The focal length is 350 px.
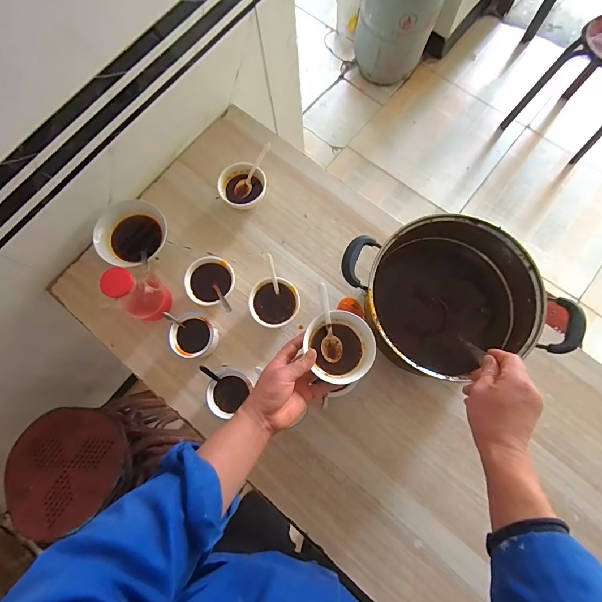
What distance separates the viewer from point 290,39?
2.820ft

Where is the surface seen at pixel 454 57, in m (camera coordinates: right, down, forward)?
(0.759, -1.204, 1.750)

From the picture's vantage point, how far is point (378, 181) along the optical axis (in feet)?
5.191

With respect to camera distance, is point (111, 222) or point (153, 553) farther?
point (111, 222)

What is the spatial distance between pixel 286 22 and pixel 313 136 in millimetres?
847

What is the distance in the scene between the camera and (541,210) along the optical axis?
1549 millimetres

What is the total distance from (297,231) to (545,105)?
5.337ft

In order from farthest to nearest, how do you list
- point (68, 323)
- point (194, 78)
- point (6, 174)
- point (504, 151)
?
point (504, 151) > point (68, 323) > point (194, 78) > point (6, 174)

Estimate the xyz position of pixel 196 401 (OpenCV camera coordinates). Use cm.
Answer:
(-20.5, 19.9, 69.7)

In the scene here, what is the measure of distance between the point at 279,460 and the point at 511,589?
1.334 ft

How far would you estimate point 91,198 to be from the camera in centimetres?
70.6

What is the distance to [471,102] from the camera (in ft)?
5.493

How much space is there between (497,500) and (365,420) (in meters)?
0.300

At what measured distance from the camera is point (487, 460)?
400 mm

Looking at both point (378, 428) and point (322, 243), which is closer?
point (378, 428)

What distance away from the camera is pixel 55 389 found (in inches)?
41.98

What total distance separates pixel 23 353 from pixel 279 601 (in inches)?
34.20

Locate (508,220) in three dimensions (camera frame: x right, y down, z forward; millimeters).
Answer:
(906, -351, 1544)

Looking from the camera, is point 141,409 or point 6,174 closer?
point 6,174

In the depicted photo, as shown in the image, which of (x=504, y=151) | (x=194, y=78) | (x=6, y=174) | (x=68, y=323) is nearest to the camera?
(x=6, y=174)

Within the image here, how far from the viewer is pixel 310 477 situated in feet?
2.139

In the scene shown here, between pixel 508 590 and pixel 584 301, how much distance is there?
149.7 centimetres

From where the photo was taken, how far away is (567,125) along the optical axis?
63.70 inches
